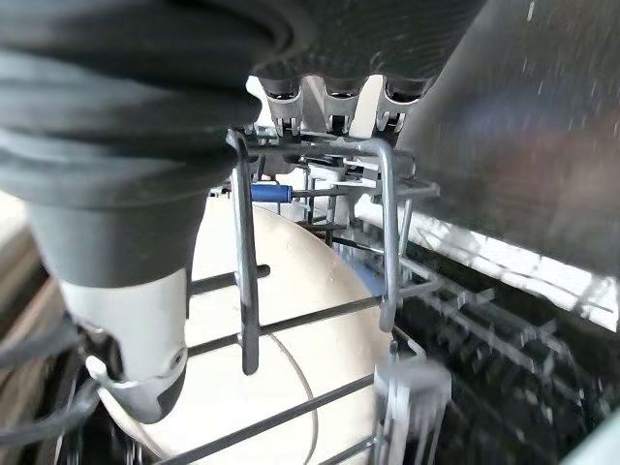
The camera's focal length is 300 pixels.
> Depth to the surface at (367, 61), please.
7.8 centimetres
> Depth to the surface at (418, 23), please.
6.7 centimetres
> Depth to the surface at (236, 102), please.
6.1 centimetres
